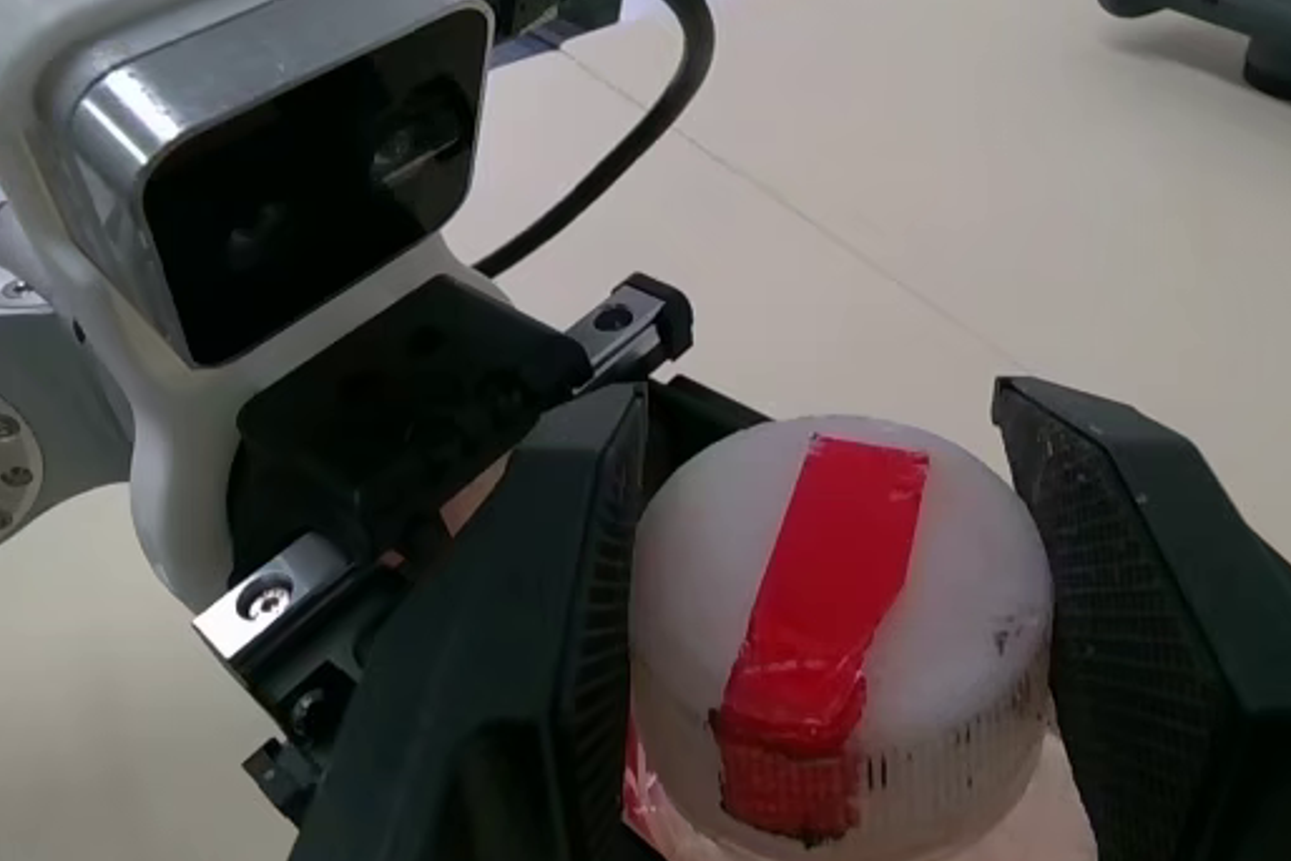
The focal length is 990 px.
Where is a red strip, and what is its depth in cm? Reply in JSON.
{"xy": [789, 711], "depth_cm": 7.2}
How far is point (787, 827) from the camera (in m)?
0.075
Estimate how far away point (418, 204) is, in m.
0.128
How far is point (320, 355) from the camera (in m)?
0.138
